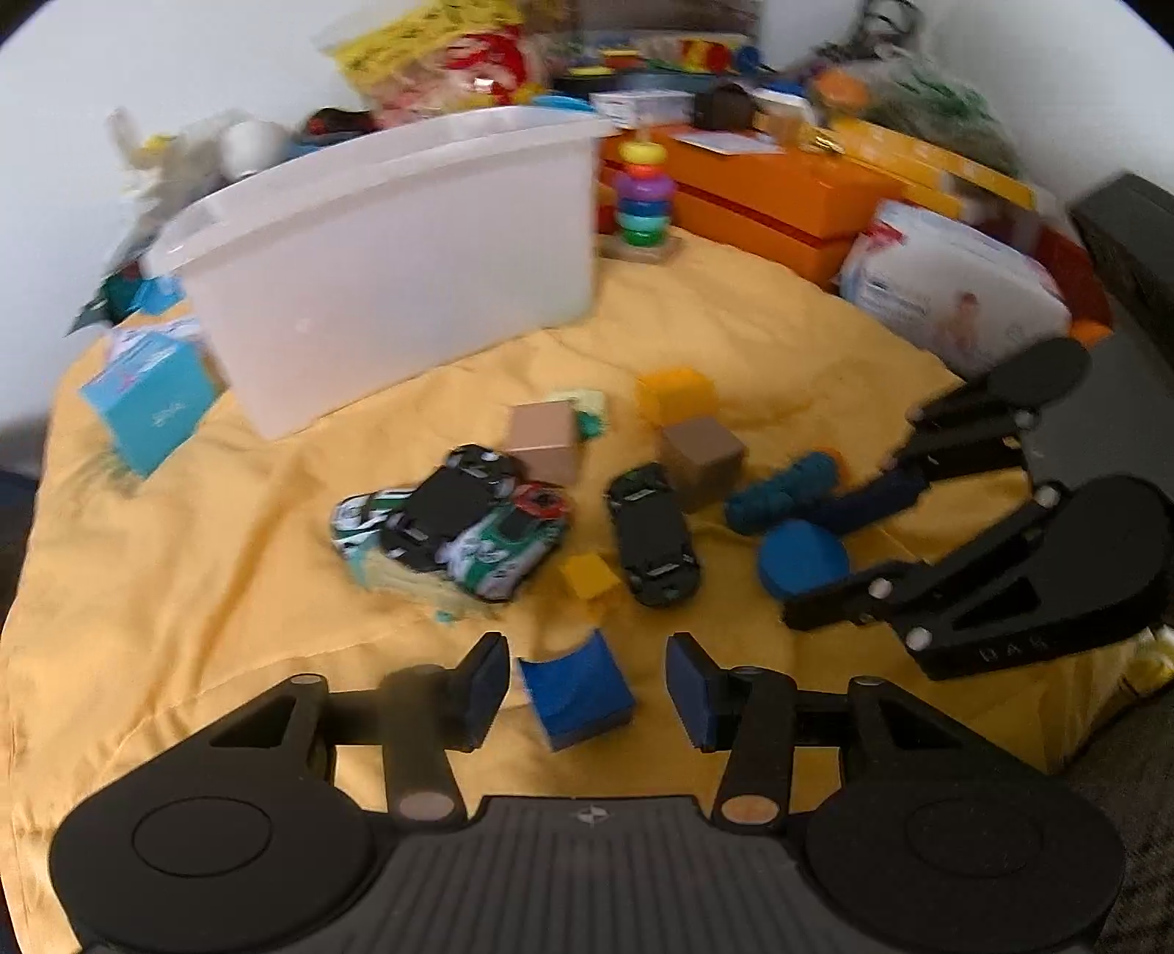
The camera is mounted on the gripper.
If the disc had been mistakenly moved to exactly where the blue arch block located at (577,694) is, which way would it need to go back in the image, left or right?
Right.
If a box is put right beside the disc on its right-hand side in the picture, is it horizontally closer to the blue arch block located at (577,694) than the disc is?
No.
